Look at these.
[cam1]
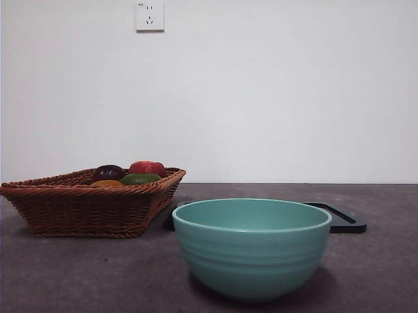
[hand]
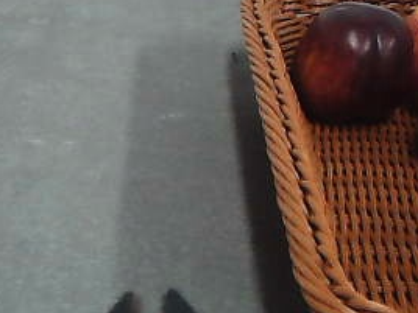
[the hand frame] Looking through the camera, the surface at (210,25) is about 51.9 centimeters away.
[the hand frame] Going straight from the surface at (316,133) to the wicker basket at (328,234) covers 16.1 centimeters.
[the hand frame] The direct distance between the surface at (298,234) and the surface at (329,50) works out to 16.2 centimeters.
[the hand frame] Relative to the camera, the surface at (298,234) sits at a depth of 23.7 centimeters.
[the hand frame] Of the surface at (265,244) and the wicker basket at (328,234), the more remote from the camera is the surface at (265,244).
